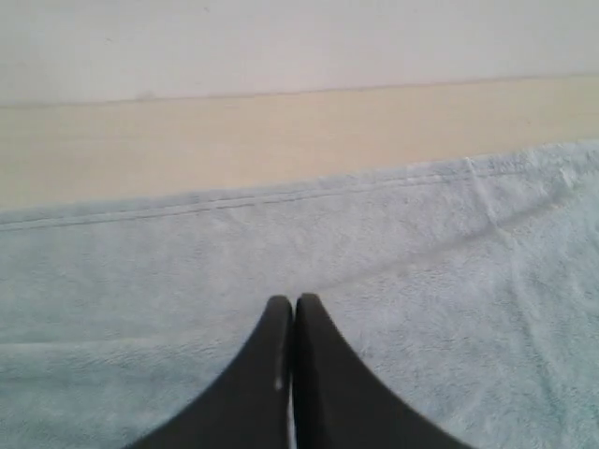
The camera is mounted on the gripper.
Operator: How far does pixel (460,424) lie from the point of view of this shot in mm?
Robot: 247
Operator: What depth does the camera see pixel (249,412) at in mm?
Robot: 67
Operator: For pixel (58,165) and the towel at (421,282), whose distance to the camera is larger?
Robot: pixel (58,165)
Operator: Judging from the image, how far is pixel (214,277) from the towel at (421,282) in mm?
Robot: 141
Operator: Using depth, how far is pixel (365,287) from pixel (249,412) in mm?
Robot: 246
